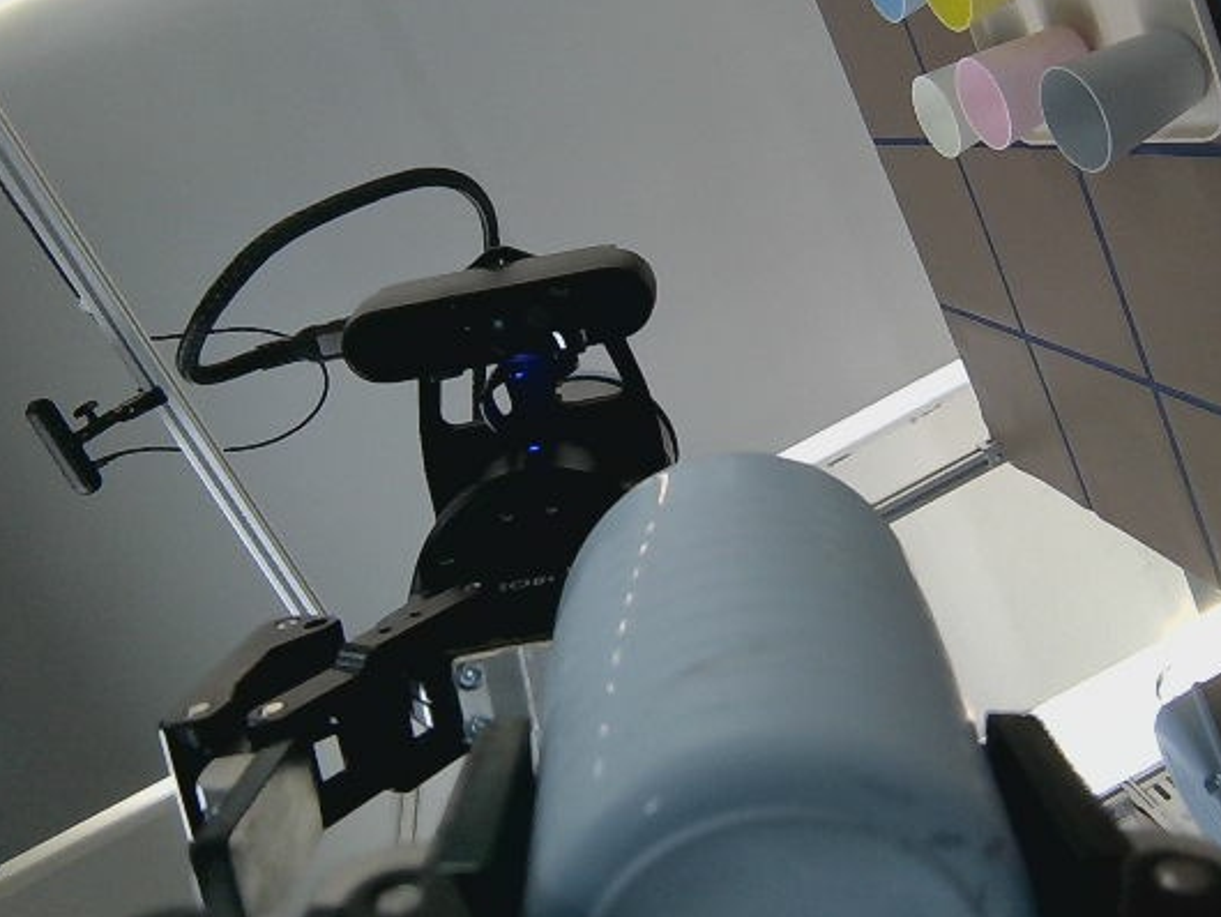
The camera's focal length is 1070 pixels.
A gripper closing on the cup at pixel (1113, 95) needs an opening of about 6.3 cm.
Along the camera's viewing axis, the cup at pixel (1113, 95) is 68.0 cm out.
